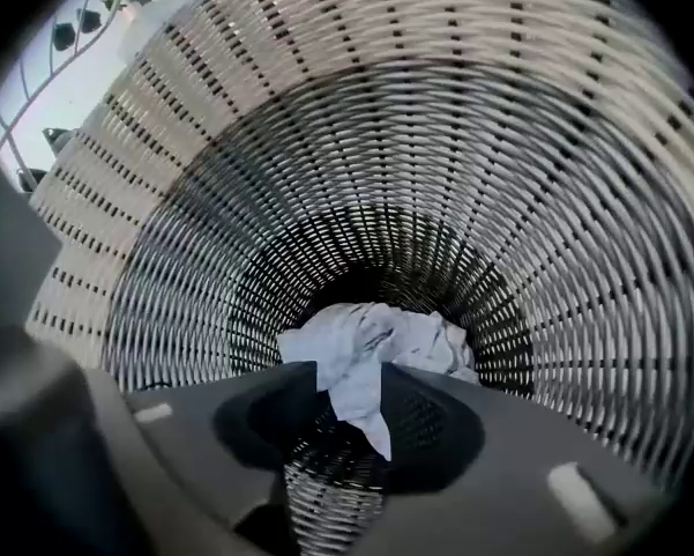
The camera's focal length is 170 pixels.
Input: Let me know how far beyond pixel x=493, y=338 pixel x=198, y=274 sits along the viewing direction. Answer in cm. Just the number.
Output: 2.3
Input: In terms of depth, which comes first from the camera: pixel x=422, y=142 or pixel x=430, y=213?
Output: pixel x=422, y=142
Input: Compute the depth of pixel x=484, y=340 in camera coordinates. Answer in cm. Just the number.
Output: 17.2
Input: What's the spatial distance between the cloth located at x=374, y=336 and pixel x=362, y=145, in cm? Just the number.
Output: 20.2
Input: Depth estimate for the cloth located at x=374, y=336, please. Answer in cm. Just the number.
Output: 19.2
Input: Need depth of pixel x=252, y=302 from the camera. Answer in cm. Just the number.
Output: 24.2
Input: Find the distance between pixel x=362, y=145 and the camera. Answer in cm. Just the number.
Output: 14.4
